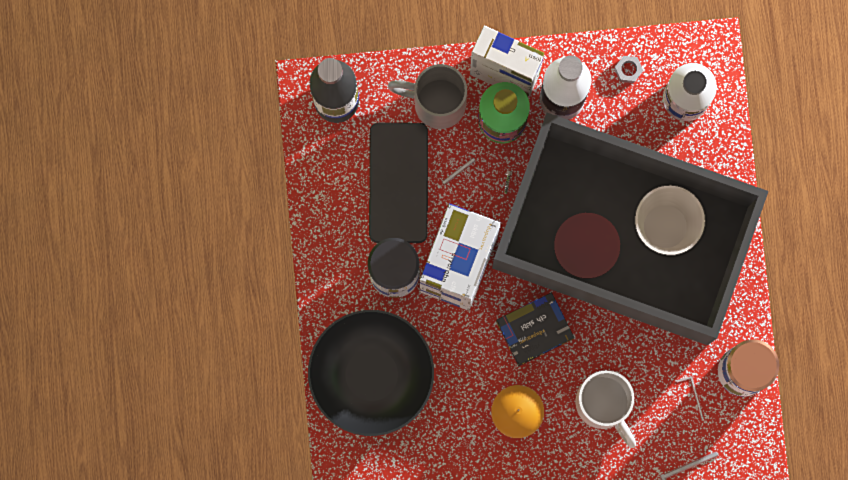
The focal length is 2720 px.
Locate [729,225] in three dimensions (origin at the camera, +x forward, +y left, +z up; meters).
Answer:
(3.570, -0.402, 0.019)

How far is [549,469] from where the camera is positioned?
353.8 centimetres

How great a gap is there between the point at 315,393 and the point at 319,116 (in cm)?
37.1

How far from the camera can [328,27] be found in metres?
4.522

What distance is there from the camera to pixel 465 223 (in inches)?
134.02

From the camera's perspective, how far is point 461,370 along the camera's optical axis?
3553 mm

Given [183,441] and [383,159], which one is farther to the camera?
[183,441]

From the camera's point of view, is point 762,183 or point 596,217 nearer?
point 596,217

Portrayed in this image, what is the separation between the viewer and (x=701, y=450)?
354.0cm

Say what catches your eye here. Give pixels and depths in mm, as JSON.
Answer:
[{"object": "bowl", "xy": [371, 372], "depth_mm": 3549}, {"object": "box", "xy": [535, 329], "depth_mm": 3529}]

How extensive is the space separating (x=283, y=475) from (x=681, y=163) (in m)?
1.224

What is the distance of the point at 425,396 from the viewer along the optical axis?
350.9 cm

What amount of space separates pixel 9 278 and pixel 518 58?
135.1 cm

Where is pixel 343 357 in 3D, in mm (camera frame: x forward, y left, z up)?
(3550, 105, -154)

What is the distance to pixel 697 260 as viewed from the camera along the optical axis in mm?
3565

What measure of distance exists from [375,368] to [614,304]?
0.328 meters

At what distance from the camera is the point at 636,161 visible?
3530 millimetres
